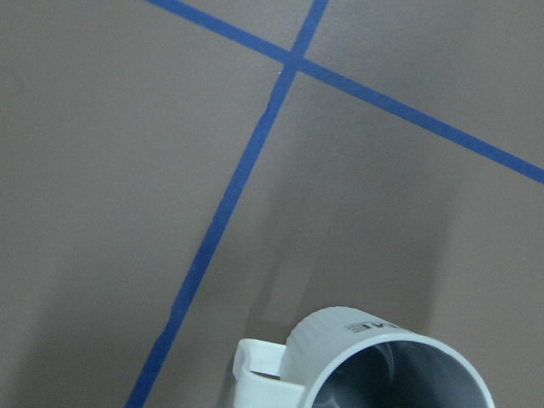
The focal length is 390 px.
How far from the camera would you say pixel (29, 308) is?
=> 23.7cm
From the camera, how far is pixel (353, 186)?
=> 26.6cm
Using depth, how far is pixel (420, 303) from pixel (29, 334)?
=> 24.6cm
